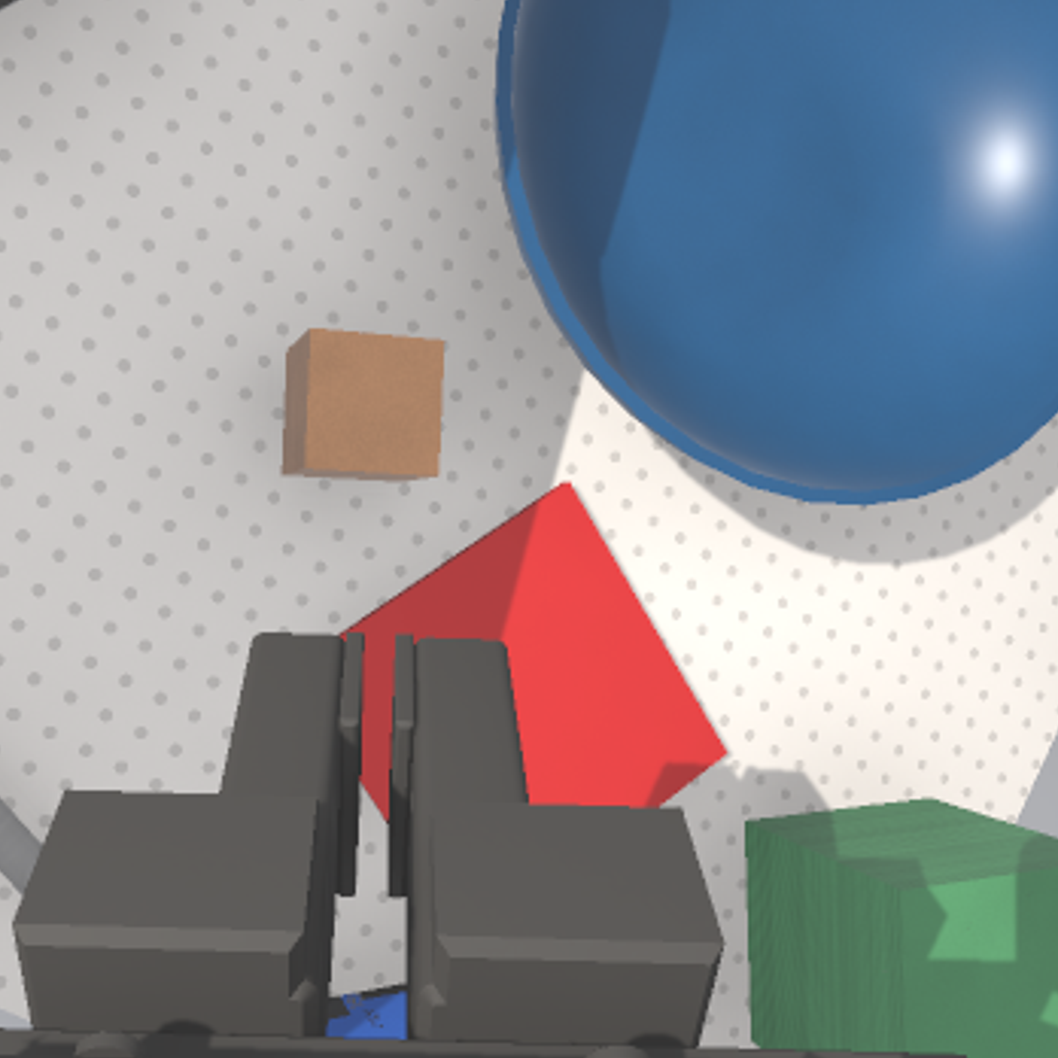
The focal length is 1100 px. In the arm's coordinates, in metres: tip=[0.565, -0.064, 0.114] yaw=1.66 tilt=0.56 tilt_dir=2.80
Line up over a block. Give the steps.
Block: pixel (363, 405)
Going straight down, the gripper lands at: (241, 628)
Gap right in the picture ≈ 0.018 m
Gap up in the picture ≈ 0.047 m
Picture right, in the arm's axes = (cos(yaw), sin(yaw)) = (cos(1.66), sin(1.66)) = (-0.089, 0.996)
Picture up, in the arm's axes = (-sin(yaw), cos(yaw)) = (-0.996, -0.089)
Move = gap right × picture right + gap up × picture up = 0.018 × (-0.089, 0.996) + 0.047 × (-0.996, -0.089) = (-0.048, 0.014) m
Target = tip + move = (0.565, -0.064) + (-0.048, 0.014) = (0.517, -0.050) m
Length of the move = √((-0.048)² + 0.014²) = 0.050 m
Lined up to begin with (within 0.02 m)? 0.050 ≥ 0.02, so no
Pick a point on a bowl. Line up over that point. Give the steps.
Bowl: pixel (822, 120)
Going straight down, the gripper lands at: (241, 628)
Gap right in the picture ≈ 0.137 m
Gap up in the picture ≈ 0.126 m
Picture right, in the arm's axes = (cos(yaw), sin(yaw)) = (cos(1.66), sin(1.66)) = (-0.089, 0.996)
Picture up, in the arm's axes = (-sin(yaw), cos(yaw)) = (-0.996, -0.089)
Move = gap right × picture right + gap up × picture up = 0.137 × (-0.089, 0.996) + 0.126 × (-0.996, -0.089) = (-0.138, 0.125) m
Target = tip + move = (0.565, -0.064) + (-0.138, 0.125) = (0.427, 0.061) m
Length of the move = √((-0.138)² + 0.125²) = 0.186 m
Lined up to begin with (within 0.02 m)? 0.186 ≥ 0.02, so no
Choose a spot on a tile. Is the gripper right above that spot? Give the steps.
Tile: pixel (563, 658)
Going straight down, the gripper lands at: (241, 628)
Gap right in the picture ≈ 0.074 m
Gap up in the picture ≈ -0.006 m
Picture right, in the arm's axes = (cos(yaw), sin(yaw)) = (cos(1.66), sin(1.66)) = (-0.089, 0.996)
Picture up, in the arm's axes = (-sin(yaw), cos(yaw)) = (-0.996, -0.089)
Move = gap right × picture right + gap up × picture up = 0.074 × (-0.089, 0.996) + (-0.006) × (-0.996, -0.089) = (-0.001, 0.074) m
Target = tip + move = (0.565, -0.064) + (-0.001, 0.074) = (0.564, 0.010) m
Length of the move = √((-0.001)² + 0.074²) = 0.074 m
Lined up (within 0.02 m)? 0.074 ≥ 0.02, so no
